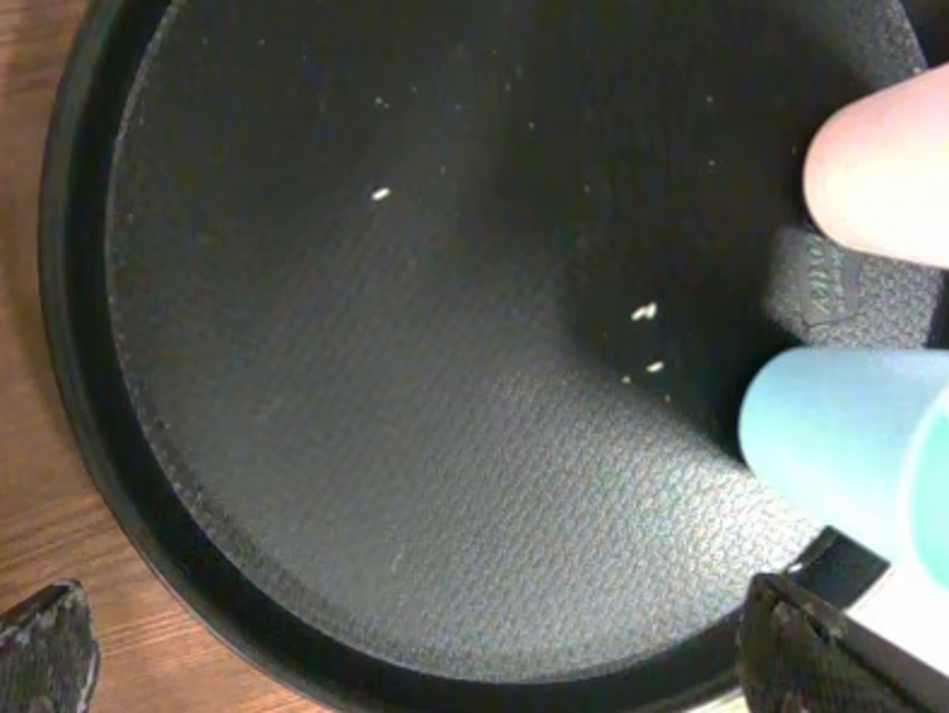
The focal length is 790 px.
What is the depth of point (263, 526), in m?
0.281
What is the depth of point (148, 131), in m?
0.257
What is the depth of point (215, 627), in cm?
26.4
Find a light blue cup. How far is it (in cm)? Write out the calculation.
Location: (880, 429)
Opposite edges: (906, 564), (914, 353)
Apparent span = √((914 − 906)² + (564 − 353)²) = 211 px
Real span ≈ 6.6 cm
Distance from the camera = focal length × real span ÷ apparent span = 790 × 6.6 ÷ 211 = 24.7 cm
